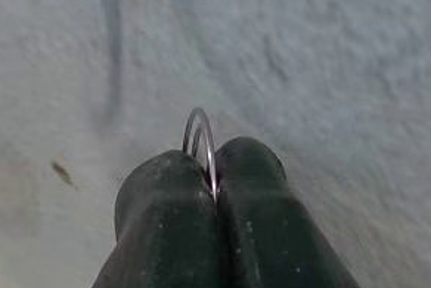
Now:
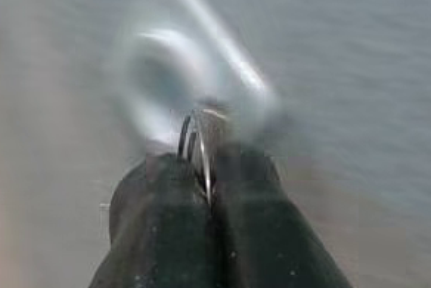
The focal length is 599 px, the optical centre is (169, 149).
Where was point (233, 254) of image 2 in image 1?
on the gripper
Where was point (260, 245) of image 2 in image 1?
on the gripper
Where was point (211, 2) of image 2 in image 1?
out of view
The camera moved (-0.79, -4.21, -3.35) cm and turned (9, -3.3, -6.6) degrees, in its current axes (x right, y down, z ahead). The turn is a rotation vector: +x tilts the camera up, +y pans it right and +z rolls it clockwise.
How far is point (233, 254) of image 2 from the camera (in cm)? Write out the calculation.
Same point in image 1: it moves with the camera, so can't triangulate
Depth ≈ 7.1 cm
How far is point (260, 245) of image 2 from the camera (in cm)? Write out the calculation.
Same point in image 1: it moves with the camera, so can't triangulate
Depth ≈ 7.1 cm
